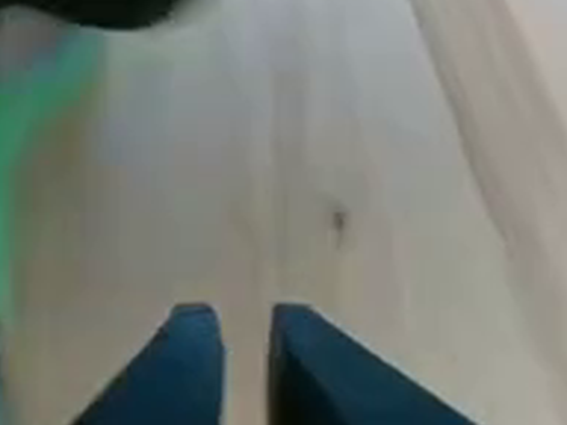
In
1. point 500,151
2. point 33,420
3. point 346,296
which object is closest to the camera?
point 33,420

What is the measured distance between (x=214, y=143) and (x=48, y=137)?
33 millimetres

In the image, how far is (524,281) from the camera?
0.628ft

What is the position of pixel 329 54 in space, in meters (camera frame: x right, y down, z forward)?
(0.009, -0.036, 0.219)

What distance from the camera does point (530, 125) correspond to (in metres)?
0.220

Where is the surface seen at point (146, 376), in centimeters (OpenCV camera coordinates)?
(-1.2, 1.4, 8.4)

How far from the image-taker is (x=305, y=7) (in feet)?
0.749

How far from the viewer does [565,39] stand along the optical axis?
0.796 feet

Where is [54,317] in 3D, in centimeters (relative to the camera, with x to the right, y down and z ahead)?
(-3.9, 1.8, 15.9)

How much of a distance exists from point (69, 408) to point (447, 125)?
106 mm

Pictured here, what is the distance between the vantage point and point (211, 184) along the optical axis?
18.7 cm

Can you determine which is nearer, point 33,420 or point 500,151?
point 33,420

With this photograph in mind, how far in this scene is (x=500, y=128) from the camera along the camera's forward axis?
0.711ft

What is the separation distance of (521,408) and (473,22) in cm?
10.4

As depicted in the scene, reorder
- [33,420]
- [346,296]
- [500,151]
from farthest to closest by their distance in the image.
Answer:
[500,151] → [346,296] → [33,420]

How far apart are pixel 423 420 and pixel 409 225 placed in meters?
0.116

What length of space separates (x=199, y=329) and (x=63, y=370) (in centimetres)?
6.4

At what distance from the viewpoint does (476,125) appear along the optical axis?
216mm

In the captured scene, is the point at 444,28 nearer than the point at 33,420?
No

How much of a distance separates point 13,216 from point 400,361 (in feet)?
0.241

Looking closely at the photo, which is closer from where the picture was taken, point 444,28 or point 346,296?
point 346,296

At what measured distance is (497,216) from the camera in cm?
20.0

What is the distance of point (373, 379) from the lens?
0.087m
